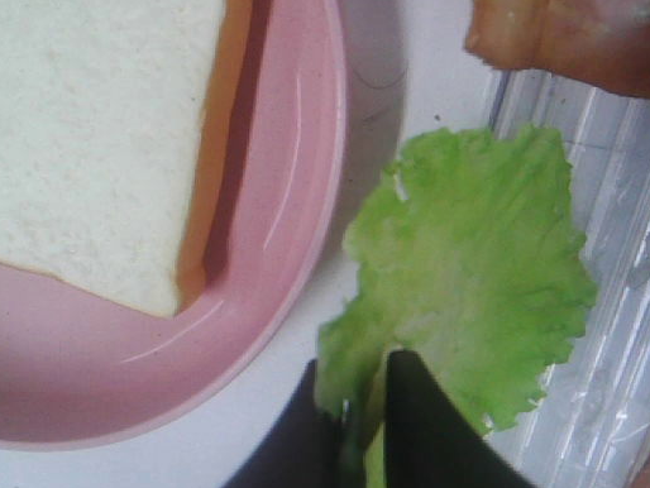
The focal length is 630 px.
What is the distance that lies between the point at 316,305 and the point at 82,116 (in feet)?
0.286

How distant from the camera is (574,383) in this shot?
0.190 m

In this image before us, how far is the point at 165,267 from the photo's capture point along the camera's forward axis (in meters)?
0.179

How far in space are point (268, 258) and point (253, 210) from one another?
0.61 inches

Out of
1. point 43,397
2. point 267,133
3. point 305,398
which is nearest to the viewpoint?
point 305,398

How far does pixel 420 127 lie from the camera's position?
18.3 centimetres

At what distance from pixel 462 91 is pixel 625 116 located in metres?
0.045

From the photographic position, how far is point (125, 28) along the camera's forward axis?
16.5cm

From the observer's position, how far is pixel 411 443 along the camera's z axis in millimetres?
87

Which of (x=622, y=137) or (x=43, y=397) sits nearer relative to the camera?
(x=622, y=137)

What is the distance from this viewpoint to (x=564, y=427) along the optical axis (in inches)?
7.63

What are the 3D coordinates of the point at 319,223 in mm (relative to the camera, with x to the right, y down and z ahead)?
(-1, -6, 168)

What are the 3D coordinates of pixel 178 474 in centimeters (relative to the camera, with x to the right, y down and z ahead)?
(-5.1, 8.1, 22.8)

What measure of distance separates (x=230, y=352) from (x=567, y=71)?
12.1cm

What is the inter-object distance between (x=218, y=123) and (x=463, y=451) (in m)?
0.119

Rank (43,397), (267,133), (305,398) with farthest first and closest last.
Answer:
(43,397), (267,133), (305,398)

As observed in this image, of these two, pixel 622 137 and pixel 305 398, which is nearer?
pixel 305 398

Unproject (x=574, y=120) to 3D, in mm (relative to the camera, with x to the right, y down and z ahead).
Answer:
(70, -34, 174)

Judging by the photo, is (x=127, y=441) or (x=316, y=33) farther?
(x=127, y=441)

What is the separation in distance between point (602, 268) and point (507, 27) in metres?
0.104

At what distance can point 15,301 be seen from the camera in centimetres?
21.8

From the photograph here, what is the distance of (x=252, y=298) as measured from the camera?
19.1 cm

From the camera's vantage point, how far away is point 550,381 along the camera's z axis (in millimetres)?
191
